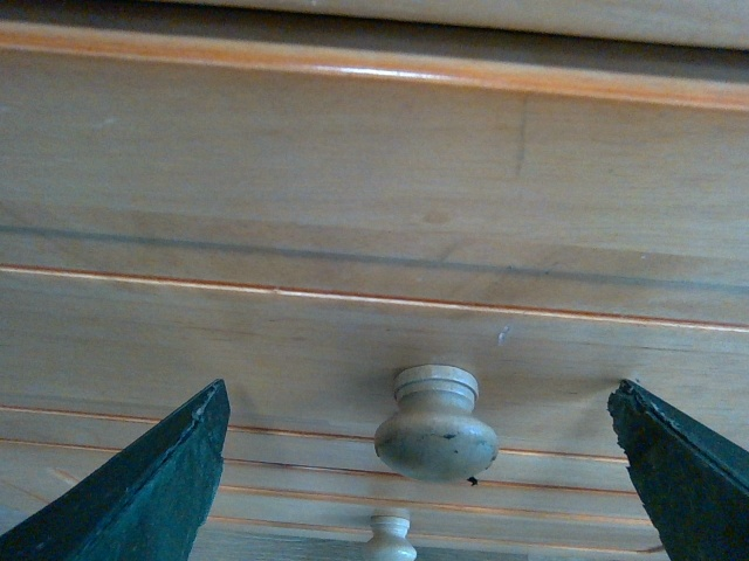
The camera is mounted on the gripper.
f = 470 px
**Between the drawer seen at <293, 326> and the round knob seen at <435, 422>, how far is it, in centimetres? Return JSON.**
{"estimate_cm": 3.2}

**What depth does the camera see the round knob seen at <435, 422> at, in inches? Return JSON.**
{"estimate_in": 3.4}

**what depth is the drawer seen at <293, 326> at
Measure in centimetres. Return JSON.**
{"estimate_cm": 8.7}

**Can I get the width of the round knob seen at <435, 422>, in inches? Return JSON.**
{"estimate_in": 0.8}

